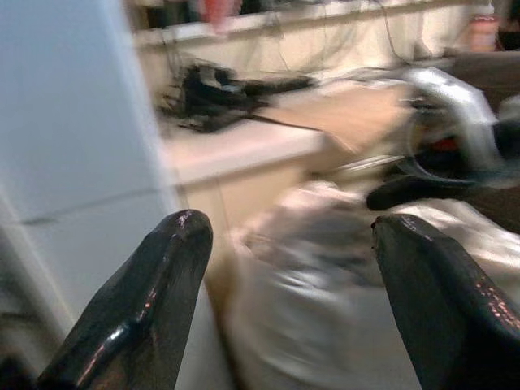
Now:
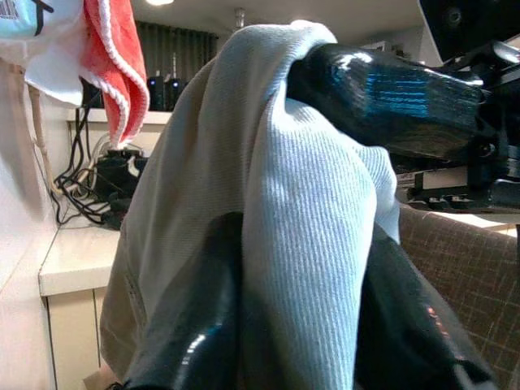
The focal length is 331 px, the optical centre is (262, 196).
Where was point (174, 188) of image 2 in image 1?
out of view
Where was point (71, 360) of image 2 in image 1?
hidden
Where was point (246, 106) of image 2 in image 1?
out of view
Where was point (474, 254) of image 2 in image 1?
out of view
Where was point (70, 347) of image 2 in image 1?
hidden
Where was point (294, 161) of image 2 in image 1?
out of view
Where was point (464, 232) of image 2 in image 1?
out of view
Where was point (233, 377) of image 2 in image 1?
on the gripper
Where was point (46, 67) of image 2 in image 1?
out of view
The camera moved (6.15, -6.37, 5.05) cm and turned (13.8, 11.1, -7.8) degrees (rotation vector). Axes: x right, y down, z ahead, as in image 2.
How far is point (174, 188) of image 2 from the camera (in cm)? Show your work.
Same point in image 1: out of view, so can't triangulate
Depth ≈ 12.3 cm
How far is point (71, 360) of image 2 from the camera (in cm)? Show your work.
Same point in image 1: hidden, so can't triangulate
Depth ≈ 52.3 cm
